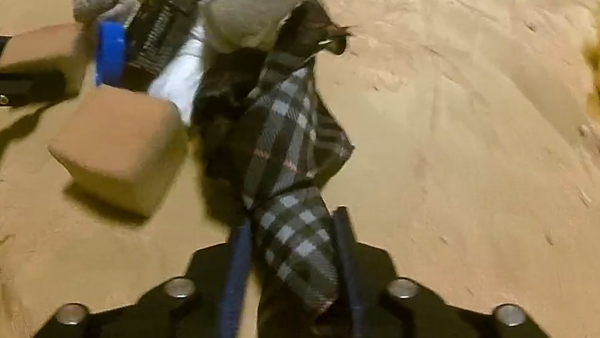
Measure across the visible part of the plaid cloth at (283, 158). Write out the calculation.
Real span ~ 5.3 cm
Endpoints: (206, 163), (349, 155)
Span in the image = sqrt((349 - 206)**2 + (163 - 155)**2) = 143 px
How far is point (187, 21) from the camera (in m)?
0.159
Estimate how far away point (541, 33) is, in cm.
18.7
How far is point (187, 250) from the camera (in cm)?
12.2
